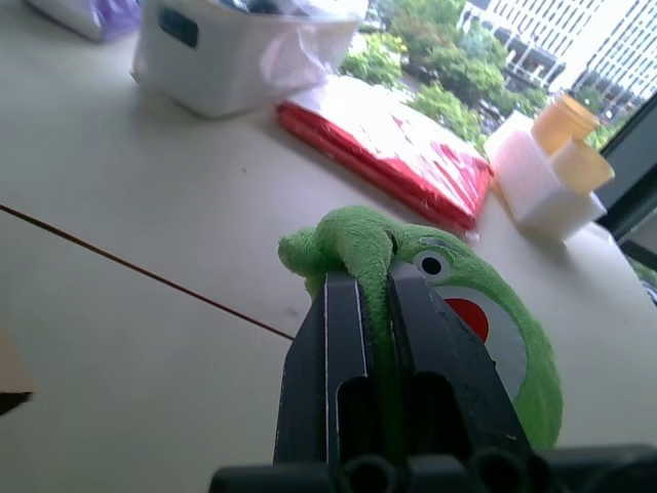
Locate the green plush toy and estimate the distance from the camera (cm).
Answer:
(503, 339), 10.7 cm

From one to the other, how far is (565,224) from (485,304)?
462 mm

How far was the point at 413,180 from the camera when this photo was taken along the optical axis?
382 millimetres

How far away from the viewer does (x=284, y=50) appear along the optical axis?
0.414m

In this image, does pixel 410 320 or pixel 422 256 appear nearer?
pixel 410 320

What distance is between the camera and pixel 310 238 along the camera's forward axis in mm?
114

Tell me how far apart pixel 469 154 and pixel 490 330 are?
1.476ft

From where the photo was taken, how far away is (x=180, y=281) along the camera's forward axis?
0.675 ft

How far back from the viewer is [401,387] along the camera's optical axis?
66 millimetres

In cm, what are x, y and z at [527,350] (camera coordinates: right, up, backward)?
(5.5, -2.8, -10.8)

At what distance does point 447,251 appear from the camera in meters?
0.113

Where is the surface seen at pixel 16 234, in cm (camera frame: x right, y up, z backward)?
(-14.5, 0.6, -18.9)

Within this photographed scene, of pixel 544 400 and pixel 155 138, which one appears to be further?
pixel 155 138

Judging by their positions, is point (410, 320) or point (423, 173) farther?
point (423, 173)

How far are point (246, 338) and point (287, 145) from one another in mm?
218

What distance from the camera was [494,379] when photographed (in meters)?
0.062

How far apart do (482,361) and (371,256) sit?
38 millimetres

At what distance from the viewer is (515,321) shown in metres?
0.111
